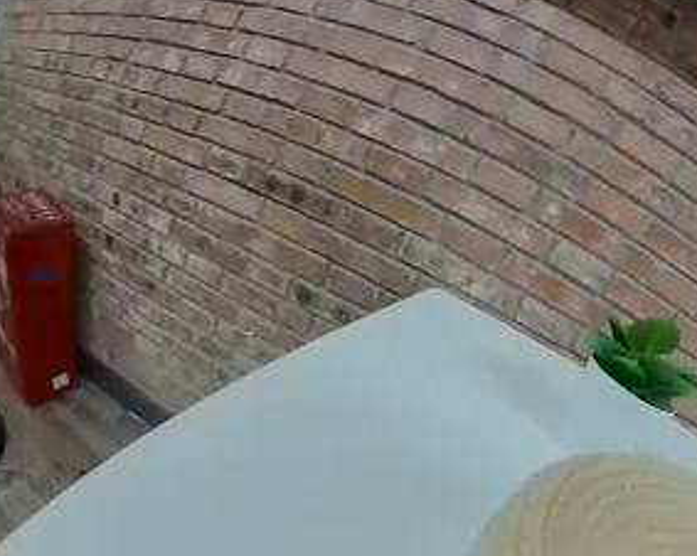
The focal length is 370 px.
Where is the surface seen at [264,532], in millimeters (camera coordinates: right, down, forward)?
(-55, 127, 180)

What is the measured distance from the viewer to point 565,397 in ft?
1.375

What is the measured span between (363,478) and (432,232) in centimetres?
52.4

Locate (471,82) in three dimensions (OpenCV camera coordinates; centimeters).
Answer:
(17.9, -34.5, 62.7)

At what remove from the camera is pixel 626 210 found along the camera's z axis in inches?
20.52

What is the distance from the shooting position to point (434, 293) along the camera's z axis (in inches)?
25.50

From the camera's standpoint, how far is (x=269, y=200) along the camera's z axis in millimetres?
835

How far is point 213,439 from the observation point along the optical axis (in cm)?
23.9

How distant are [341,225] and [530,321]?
401mm

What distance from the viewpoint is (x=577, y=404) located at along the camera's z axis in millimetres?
302

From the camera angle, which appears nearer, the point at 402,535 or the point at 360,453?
the point at 402,535

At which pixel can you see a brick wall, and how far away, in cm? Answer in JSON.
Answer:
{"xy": [350, 111], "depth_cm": 73.3}

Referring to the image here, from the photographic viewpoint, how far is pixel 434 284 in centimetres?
69.5

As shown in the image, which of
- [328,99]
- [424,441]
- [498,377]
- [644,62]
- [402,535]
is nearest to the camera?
[402,535]

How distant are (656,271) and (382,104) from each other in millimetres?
569

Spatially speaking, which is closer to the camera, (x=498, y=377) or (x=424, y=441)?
(x=424, y=441)

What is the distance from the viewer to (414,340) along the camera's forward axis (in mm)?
453

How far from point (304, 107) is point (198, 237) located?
37.2 centimetres
